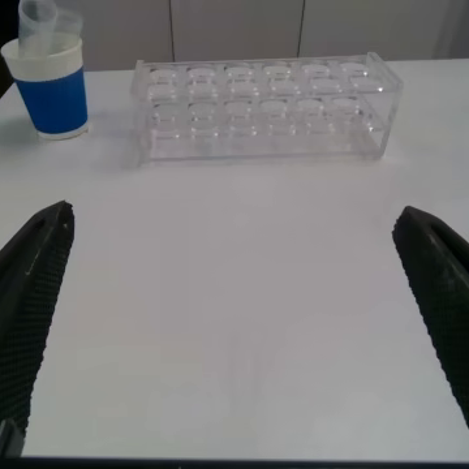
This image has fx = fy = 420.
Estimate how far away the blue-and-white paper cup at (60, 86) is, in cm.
40.7
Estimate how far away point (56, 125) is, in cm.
44.4
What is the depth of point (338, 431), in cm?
22.0
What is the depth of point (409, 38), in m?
1.087
